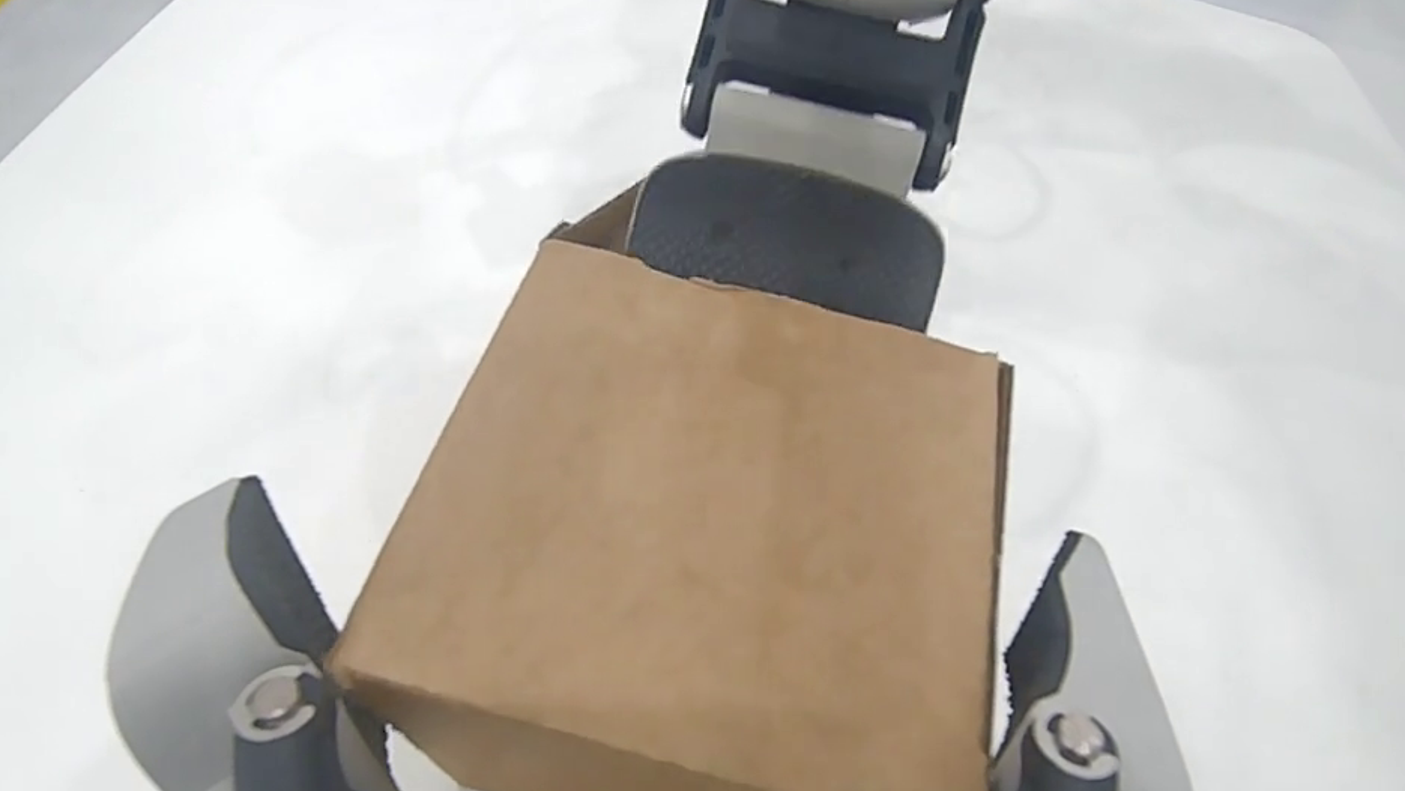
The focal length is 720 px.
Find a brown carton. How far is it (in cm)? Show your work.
Location: (681, 588)
Edge pixels: (438, 442), (990, 687)
Apparent span = sqrt((990 - 438)^2 + (687 - 442)^2) = 604 px
Physical span ≈ 8.2 cm
Distance = focal length * physical span / apparent span = 720 * 8.2 / 604 = 9.8 cm
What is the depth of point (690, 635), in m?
0.089
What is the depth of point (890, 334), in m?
0.118
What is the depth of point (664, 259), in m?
0.131
